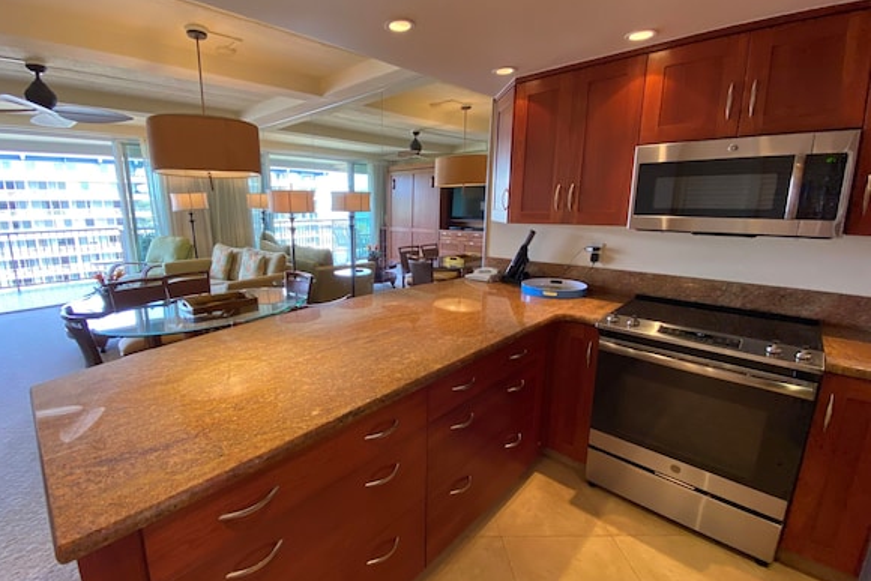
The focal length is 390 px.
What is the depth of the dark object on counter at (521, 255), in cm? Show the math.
Edge pixels: (535, 231), (502, 282)
Actual span ~ 41.0 cm
Apparent span = sqrt((535 - 502)**2 + (282 - 231)**2) = 61 px
Distance = focal length * actual span / apparent span = 390 * 41.0 / 61 = 262.1 cm
